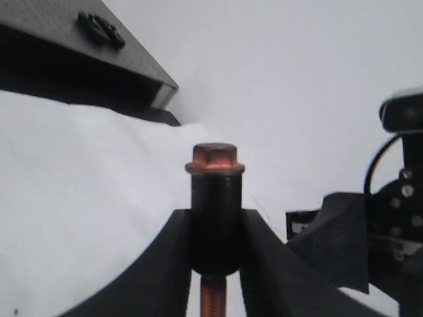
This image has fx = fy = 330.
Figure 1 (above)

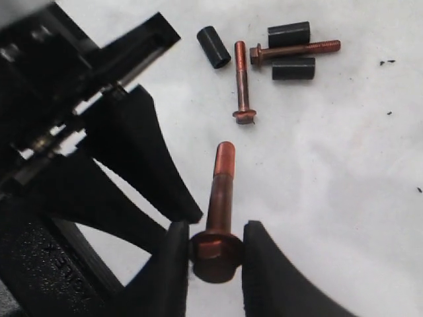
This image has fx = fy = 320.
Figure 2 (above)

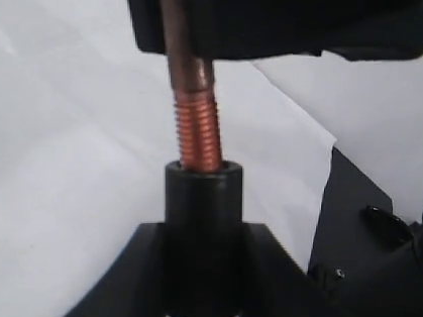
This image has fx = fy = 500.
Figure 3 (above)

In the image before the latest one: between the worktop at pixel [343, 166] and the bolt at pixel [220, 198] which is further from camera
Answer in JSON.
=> {"answer": "worktop"}
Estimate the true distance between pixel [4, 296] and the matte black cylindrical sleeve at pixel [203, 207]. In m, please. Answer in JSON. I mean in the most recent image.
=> {"answer_m": 0.188}
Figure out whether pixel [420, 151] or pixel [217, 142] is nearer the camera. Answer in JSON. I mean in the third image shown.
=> {"answer": "pixel [217, 142]"}
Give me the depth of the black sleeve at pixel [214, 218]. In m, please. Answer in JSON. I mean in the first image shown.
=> {"answer_m": 0.107}
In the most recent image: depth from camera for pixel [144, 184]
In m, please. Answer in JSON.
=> {"answer_m": 0.372}
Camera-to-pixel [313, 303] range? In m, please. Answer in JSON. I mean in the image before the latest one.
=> {"answer_m": 0.069}
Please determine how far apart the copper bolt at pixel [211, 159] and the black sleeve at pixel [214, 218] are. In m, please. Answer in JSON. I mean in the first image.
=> {"answer_m": 0.020}
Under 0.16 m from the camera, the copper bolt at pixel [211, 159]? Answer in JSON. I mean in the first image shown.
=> {"answer": true}
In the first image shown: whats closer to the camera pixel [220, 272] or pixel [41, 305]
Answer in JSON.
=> {"answer": "pixel [220, 272]"}
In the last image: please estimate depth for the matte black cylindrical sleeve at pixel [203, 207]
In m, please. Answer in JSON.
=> {"answer_m": 0.107}
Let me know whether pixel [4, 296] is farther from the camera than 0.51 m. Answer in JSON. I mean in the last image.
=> {"answer": false}
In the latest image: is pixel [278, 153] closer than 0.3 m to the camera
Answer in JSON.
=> {"answer": false}
